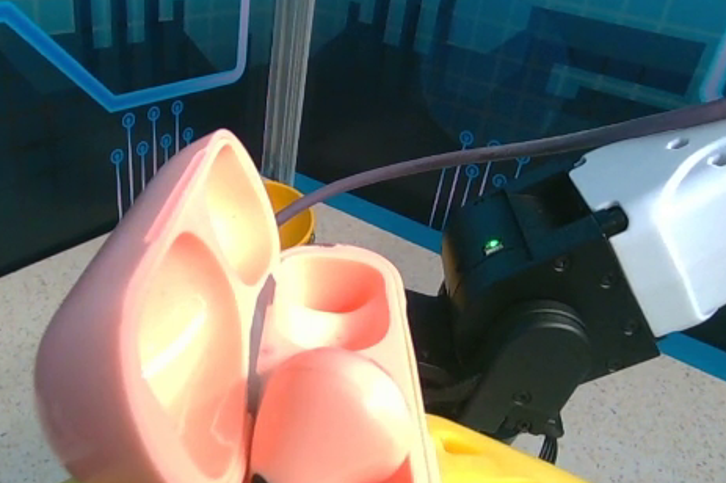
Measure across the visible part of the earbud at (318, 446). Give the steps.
Actual span ≈ 1.4 cm
Edge pixels: (252, 433), (402, 463)
Span in pixels = √((402 - 252)² + (463 - 433)²) = 153 px
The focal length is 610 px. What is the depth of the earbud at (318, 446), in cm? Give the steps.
Distance = focal length × actual span / span in pixels = 610 × 1.4 / 153 = 5.6 cm
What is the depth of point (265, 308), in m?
0.079
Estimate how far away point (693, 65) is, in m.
0.591
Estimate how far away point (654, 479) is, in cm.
48.4
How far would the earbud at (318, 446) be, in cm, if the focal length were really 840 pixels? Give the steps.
Distance = focal length × actual span / span in pixels = 840 × 1.4 / 153 = 7.7 cm
